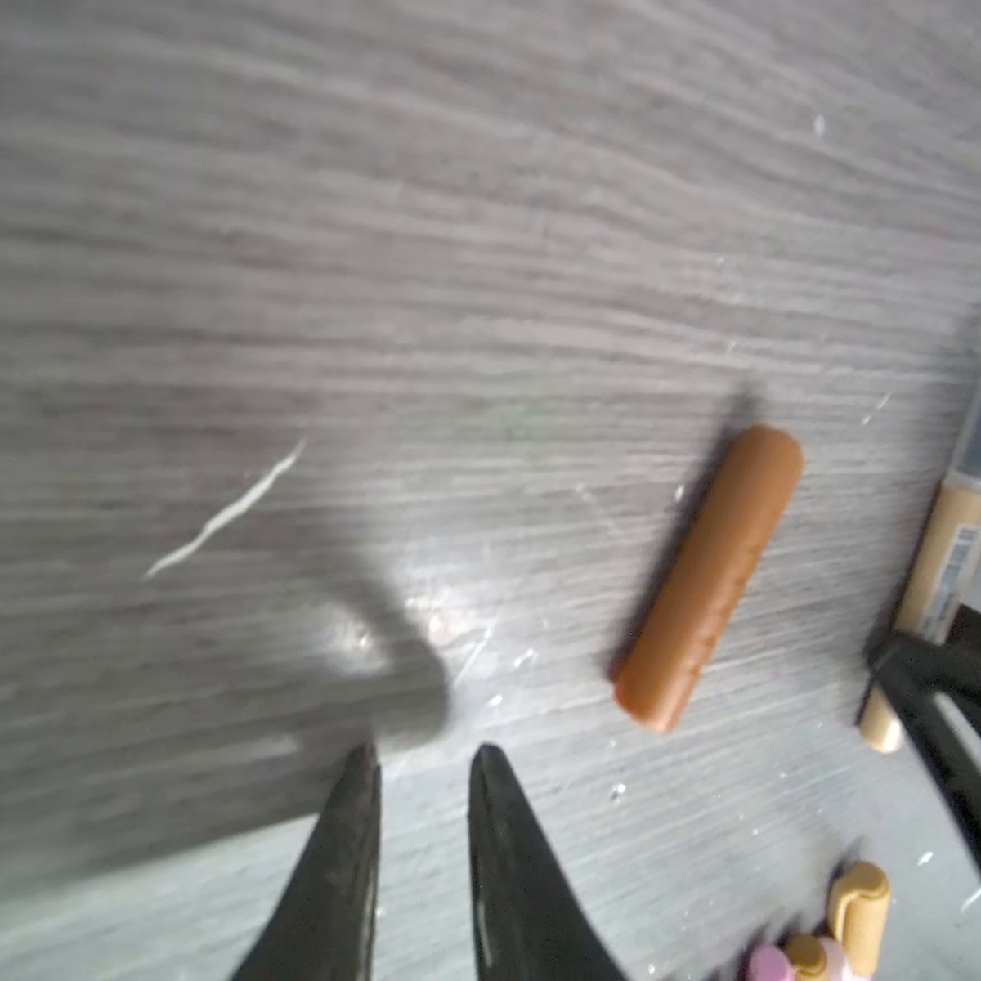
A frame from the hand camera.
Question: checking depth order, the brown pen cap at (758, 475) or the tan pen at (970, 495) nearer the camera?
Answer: The brown pen cap.

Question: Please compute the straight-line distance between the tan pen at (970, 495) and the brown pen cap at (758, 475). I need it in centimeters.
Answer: About 9.0cm.

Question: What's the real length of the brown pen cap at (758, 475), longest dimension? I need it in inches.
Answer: About 2.3in.

